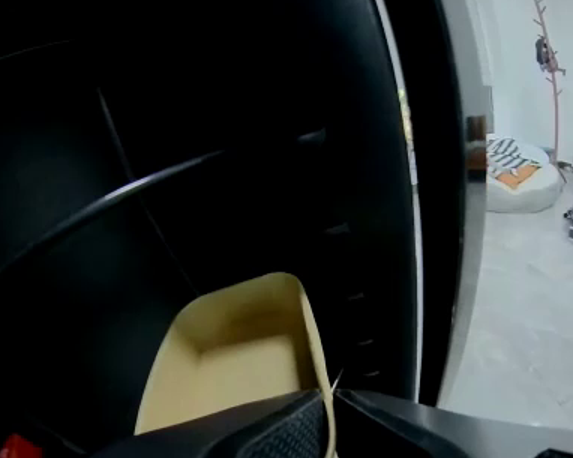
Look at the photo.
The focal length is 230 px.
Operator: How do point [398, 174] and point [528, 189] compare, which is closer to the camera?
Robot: Measured from the camera, the closer of point [398, 174] and point [528, 189] is point [398, 174].
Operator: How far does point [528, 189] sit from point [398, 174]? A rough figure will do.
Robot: Going straight from point [398, 174] to point [528, 189] covers 1.80 m.
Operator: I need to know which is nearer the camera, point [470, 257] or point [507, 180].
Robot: Of point [507, 180] and point [470, 257], the one nearer the lens is point [470, 257].
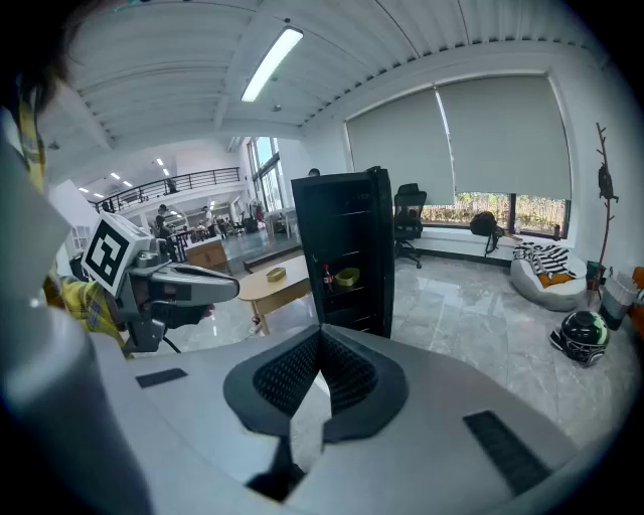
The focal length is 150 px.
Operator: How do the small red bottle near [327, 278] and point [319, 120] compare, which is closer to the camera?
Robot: Measured from the camera, the closer of the small red bottle near [327, 278] and point [319, 120] is the small red bottle near [327, 278].
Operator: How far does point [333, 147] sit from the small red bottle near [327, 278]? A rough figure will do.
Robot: Going straight from the small red bottle near [327, 278] to point [333, 147] covers 3.01 m.
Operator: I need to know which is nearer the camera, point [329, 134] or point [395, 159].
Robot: Of point [395, 159] and point [329, 134], the one nearer the lens is point [395, 159].
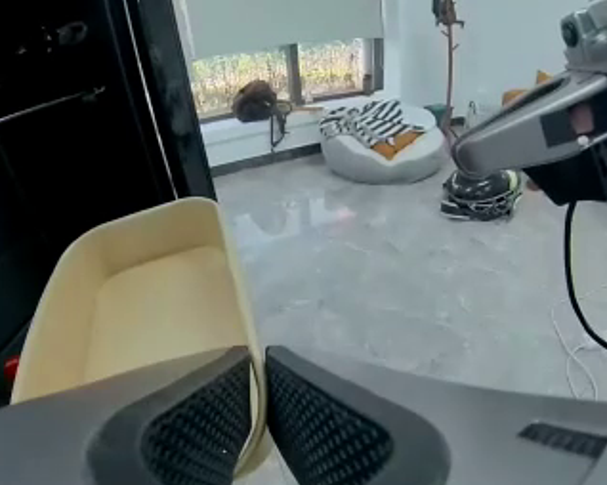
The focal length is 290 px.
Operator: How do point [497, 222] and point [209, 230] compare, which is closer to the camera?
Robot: Measured from the camera, the closer of point [497, 222] and point [209, 230] is point [209, 230].
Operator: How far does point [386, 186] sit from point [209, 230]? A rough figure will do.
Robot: Going straight from point [209, 230] to point [386, 186] covers 1.87 m.
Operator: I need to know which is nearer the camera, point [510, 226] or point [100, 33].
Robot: Of point [100, 33] and point [510, 226], the one nearer the lens is point [100, 33].
